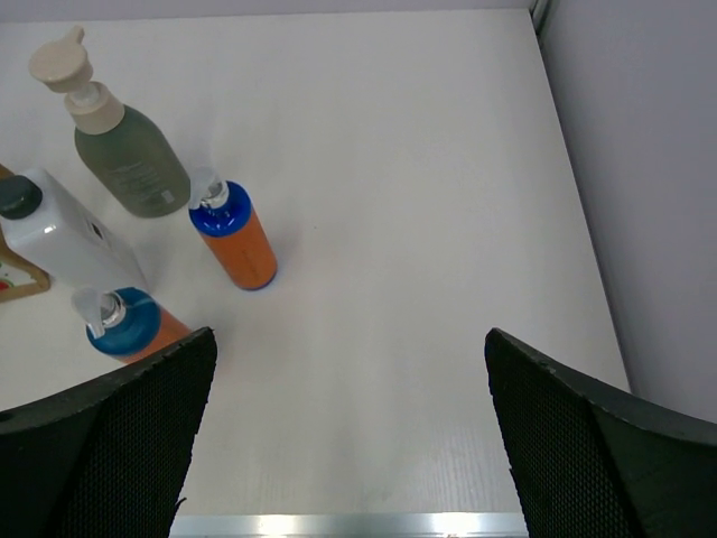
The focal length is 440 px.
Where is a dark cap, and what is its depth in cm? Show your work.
Position in the image: (20, 196)
Endpoints: (21, 176), (21, 218)
Size in pixels = 218 - 176 = 42 px
Actual size ≈ 3.4 cm
Distance from the camera = focal length × actual size / size in pixels = 440 × 3.4 / 42 = 35.6 cm
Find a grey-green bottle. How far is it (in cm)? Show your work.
Position in the image: (126, 150)
Endpoints: (44, 44), (171, 211)
Size in pixels = √((171 - 44)² + (211 - 44)²) = 210 px
Actual size ≈ 20.5 cm
Distance from the camera = focal length × actual size / size in pixels = 440 × 20.5 / 210 = 43.0 cm
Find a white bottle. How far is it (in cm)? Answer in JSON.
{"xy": [48, 226], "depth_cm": 35.0}
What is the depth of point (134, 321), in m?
0.332
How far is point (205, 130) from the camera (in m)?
0.599
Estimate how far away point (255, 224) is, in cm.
40.6
